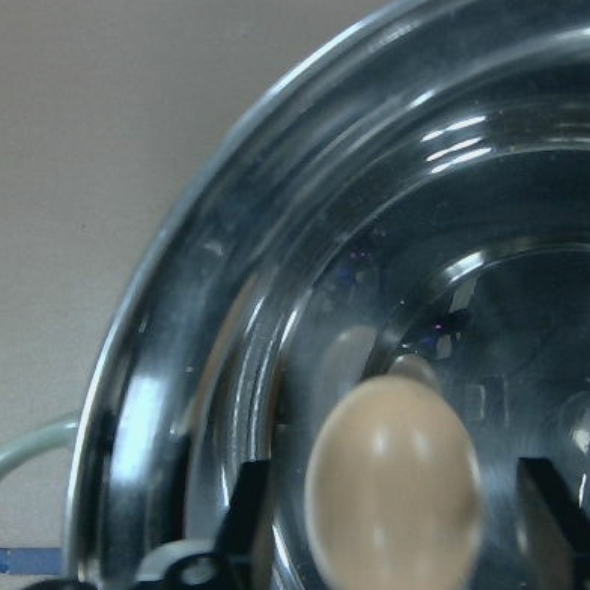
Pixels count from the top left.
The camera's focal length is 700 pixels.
* **the egg at (393, 497) from gripper fingertips:** 1 cm
